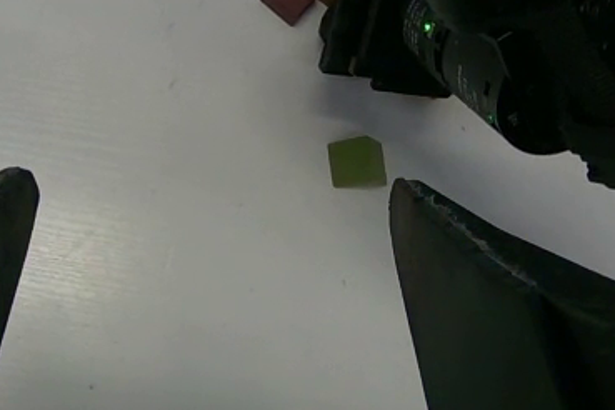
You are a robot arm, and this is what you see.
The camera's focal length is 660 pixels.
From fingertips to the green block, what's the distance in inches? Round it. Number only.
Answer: 11
